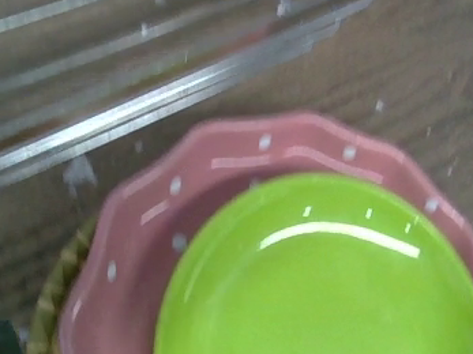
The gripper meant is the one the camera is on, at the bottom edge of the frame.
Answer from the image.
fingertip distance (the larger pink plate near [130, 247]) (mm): 129
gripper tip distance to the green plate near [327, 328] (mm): 136
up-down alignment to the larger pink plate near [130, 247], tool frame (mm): down by 51
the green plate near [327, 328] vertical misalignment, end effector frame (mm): down by 88
